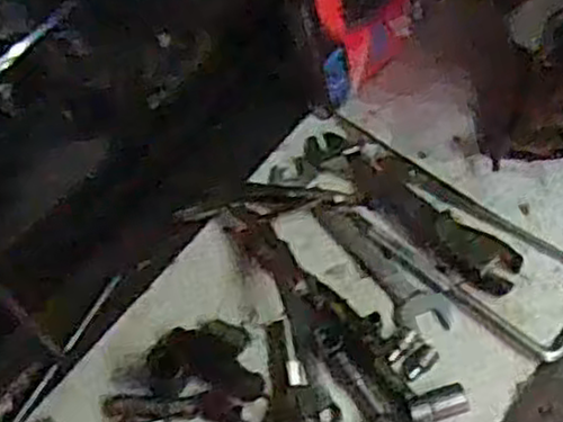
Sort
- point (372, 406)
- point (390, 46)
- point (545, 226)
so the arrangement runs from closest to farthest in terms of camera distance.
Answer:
1. point (372, 406)
2. point (545, 226)
3. point (390, 46)

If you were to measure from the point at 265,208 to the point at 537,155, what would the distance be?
0.304 m

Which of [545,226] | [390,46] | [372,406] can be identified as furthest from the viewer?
[390,46]

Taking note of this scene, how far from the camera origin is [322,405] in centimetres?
78.4

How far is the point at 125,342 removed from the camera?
0.806 metres

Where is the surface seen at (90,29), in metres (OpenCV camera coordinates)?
(-0.191, -0.182, 0.842)

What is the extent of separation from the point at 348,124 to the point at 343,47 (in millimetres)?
91

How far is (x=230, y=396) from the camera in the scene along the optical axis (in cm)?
78.3

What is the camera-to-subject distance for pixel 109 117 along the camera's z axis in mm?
857

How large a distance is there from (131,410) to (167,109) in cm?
32.2

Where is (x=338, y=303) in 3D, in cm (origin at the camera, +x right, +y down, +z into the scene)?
(5.6, 9.0, 80.6)

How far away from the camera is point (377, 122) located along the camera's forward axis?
93.9cm

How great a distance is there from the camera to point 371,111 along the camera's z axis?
944mm

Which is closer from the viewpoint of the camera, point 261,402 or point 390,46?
point 261,402

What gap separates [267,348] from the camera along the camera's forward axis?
0.804 meters

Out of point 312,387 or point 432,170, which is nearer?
point 312,387

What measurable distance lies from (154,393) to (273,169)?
0.898 ft

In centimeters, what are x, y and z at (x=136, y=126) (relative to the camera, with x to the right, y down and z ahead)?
(-15.2, -8.9, 88.2)

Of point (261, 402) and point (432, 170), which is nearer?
point (261, 402)

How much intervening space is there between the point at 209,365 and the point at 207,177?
0.749 ft

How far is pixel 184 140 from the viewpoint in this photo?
914mm

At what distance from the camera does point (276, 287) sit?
0.831 metres

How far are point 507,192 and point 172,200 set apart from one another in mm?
362
